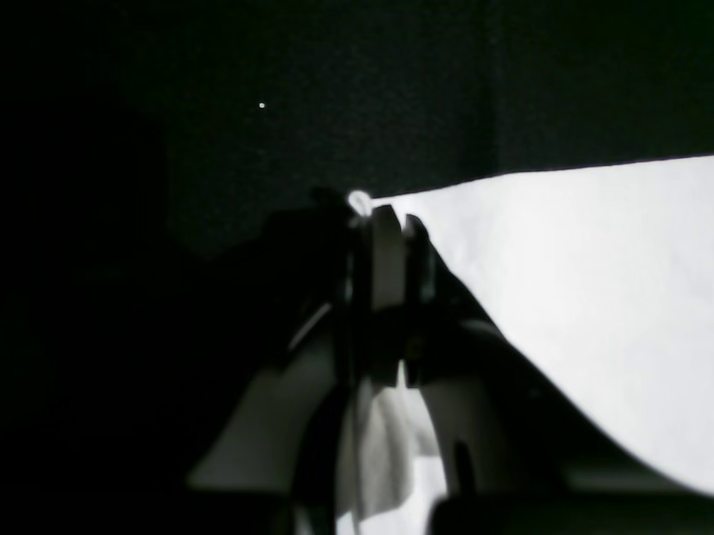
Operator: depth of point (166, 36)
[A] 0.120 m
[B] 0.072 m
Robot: A
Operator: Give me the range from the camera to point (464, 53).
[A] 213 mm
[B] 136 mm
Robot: B
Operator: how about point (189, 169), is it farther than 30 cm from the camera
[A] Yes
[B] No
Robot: B
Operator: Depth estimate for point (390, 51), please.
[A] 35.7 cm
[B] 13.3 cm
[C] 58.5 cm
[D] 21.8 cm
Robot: B
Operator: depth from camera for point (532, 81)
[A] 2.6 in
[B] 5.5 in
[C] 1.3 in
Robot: B
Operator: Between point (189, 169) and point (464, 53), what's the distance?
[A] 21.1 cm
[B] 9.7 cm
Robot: B
